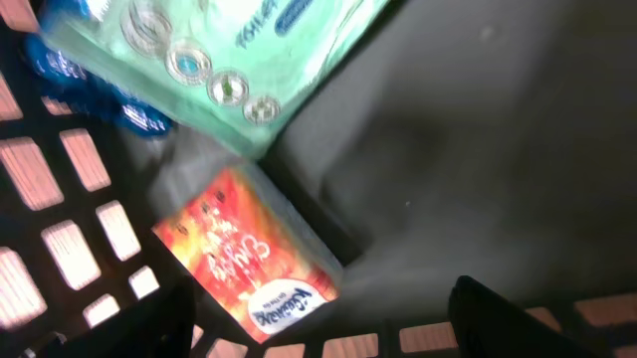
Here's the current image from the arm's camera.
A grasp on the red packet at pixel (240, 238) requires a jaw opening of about 0.07 meters.
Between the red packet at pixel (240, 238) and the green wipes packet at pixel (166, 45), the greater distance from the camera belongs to the red packet.
